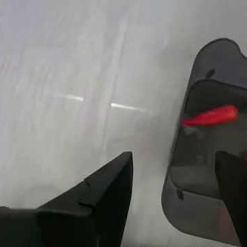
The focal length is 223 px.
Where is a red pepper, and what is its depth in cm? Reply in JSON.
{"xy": [209, 116], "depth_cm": 22.3}
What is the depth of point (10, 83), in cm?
22.7
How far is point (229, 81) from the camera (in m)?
0.23
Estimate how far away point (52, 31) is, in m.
0.23
